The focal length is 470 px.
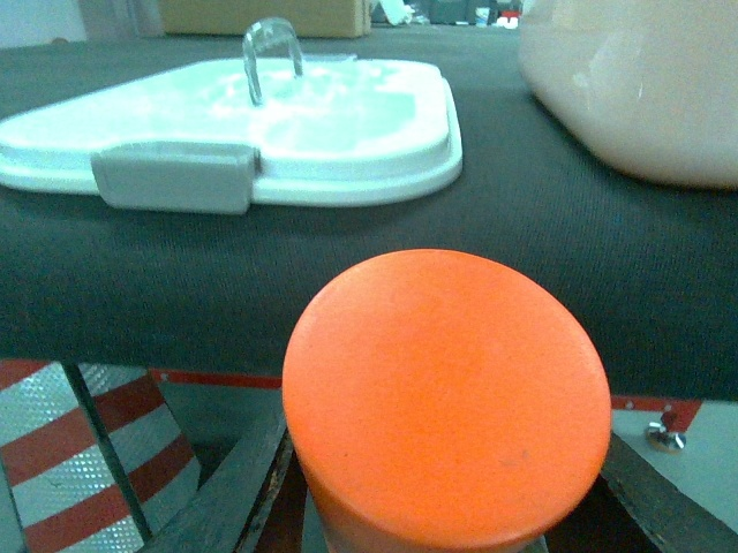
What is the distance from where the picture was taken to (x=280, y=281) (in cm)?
18.1

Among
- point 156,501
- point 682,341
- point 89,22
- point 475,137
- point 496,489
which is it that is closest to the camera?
point 496,489

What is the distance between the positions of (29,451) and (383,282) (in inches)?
27.45

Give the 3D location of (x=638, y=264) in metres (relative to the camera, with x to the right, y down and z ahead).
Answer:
(0.100, -0.009, 0.178)

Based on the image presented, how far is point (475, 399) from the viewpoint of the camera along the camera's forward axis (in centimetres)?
6.1

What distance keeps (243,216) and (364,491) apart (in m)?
0.16

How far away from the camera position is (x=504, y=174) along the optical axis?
0.23 metres

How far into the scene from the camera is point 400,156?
0.20 metres

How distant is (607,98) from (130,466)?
70.6 cm

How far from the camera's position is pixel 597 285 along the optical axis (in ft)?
0.58

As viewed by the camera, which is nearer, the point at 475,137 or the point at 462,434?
the point at 462,434

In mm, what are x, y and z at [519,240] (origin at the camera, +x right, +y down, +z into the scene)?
(57, -19, 187)

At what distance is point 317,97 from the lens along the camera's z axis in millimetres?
300

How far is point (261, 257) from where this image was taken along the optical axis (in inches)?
7.25

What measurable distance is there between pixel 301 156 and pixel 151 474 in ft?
2.19

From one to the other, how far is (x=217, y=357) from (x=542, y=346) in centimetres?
15.6

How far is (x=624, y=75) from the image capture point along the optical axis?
191 mm

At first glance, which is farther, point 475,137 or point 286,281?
point 475,137

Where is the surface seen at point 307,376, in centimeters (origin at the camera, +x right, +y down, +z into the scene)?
(-1.0, 1.2, 6.5)

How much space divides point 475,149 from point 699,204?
0.12 metres

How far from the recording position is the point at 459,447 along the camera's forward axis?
59 millimetres

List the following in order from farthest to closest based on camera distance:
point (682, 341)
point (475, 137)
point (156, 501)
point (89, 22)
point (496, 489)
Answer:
point (89, 22)
point (156, 501)
point (475, 137)
point (682, 341)
point (496, 489)

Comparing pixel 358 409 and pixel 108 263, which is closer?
pixel 358 409
